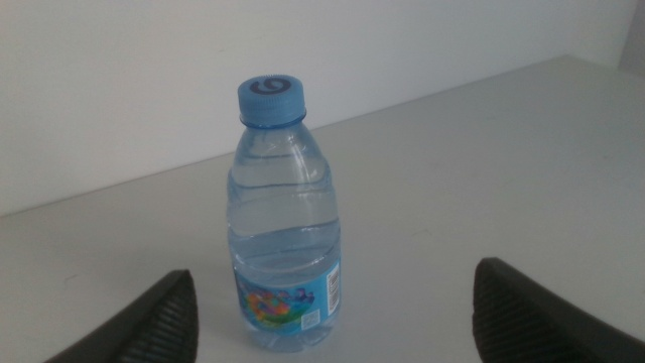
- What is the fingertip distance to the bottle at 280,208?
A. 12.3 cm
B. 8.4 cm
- A.
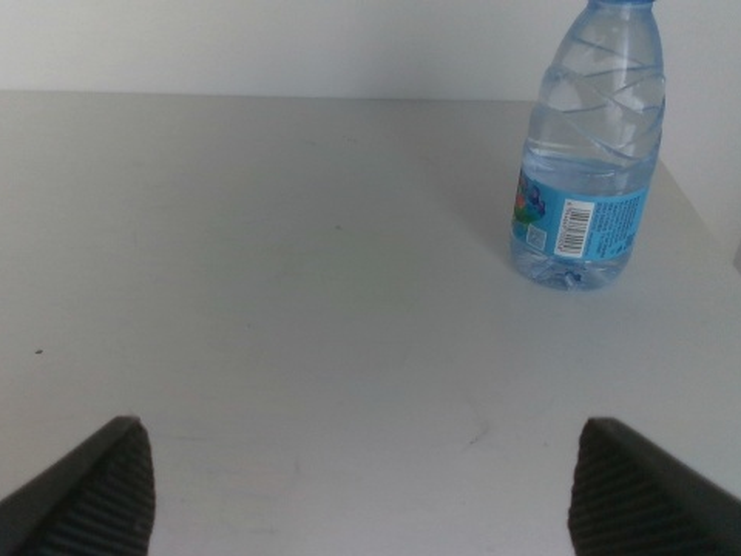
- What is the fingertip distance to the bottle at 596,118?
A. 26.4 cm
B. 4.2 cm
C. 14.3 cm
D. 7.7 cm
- A.
